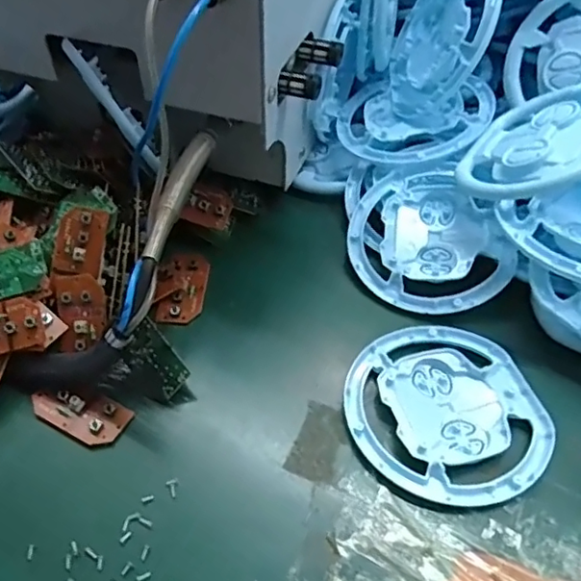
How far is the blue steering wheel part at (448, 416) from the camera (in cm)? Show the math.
Opposite edges: (343, 416), (550, 417)
Actual size ~ 11.2 cm
Size in the image = sqrt((550 - 343)**2 + (417 - 416)**2) = 207 px
Focal length ~ 580 px
Distance = focal length * actual size / size in the image = 580 * 11.2 / 207 = 31.4 cm
